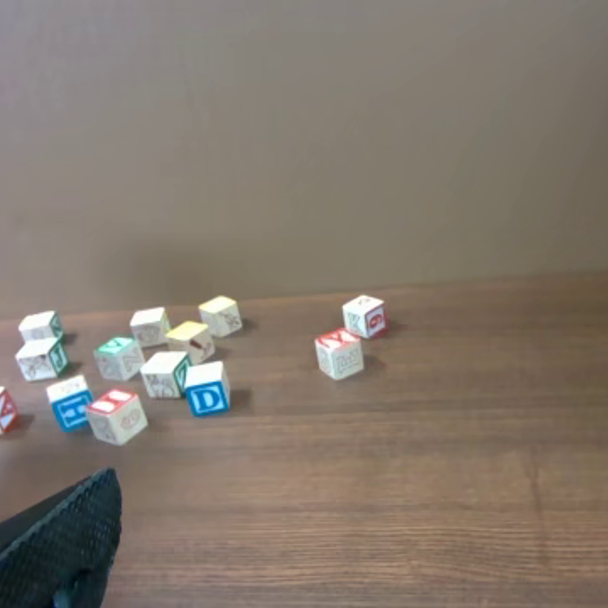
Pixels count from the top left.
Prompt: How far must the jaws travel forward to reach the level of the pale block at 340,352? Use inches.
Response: Looks like 13.1 inches.

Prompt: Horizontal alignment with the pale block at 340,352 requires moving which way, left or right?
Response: Left.

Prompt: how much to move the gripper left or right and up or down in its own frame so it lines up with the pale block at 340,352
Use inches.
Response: To center the pale block at 340,352 on the tool axis, the gripper moves 1.6 inches left and 6.3 inches down.

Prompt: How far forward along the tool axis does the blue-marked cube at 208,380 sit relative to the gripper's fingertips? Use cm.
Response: 29.8 centimetres forward.

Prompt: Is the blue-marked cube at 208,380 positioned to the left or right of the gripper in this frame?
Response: Left, that's it.

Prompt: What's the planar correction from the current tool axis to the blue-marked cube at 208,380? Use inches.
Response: It's 5.6 inches left and 6.6 inches down in the gripper's frame.

